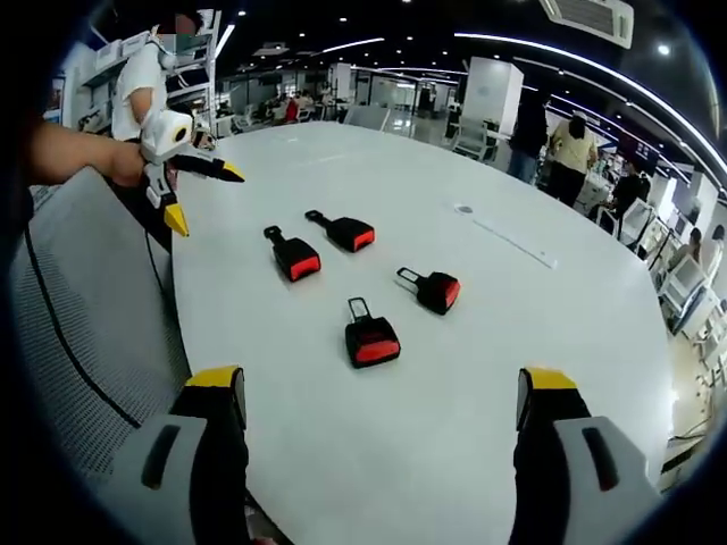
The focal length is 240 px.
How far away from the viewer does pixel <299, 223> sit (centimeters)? roughly 45.2 cm
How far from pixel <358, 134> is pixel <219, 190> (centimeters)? roughly 97.4 cm
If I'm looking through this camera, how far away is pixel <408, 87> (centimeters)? roughly 505.8 cm
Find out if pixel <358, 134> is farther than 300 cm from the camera no
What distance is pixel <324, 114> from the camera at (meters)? roughly 4.377 m
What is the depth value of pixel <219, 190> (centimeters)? roughly 56.8 cm
